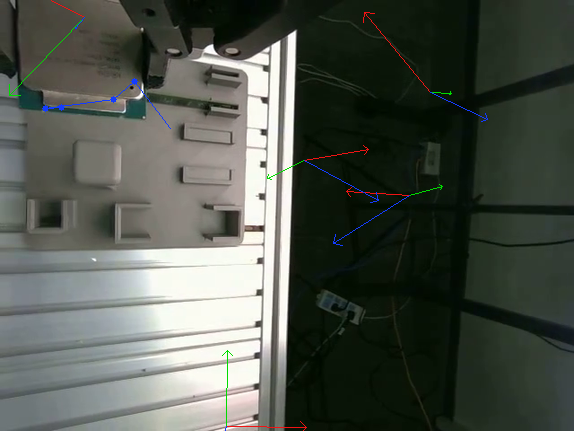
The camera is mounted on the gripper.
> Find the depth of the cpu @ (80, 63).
It's 13.6 cm away.
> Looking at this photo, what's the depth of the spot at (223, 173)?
Looks like 33.3 cm.
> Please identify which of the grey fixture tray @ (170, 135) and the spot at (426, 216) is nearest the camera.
It looks like the grey fixture tray @ (170, 135) is nearer.
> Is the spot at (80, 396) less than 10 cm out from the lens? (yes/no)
No.
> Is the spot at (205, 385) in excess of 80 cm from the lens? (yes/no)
No.
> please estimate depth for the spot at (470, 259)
I'd estimate 147.9 cm.
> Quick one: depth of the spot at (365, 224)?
I'd say 132.2 cm.
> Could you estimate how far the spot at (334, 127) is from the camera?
Its depth is about 126.2 cm.
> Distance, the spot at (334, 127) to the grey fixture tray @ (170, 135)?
Roughly 100.1 cm in a straight line.
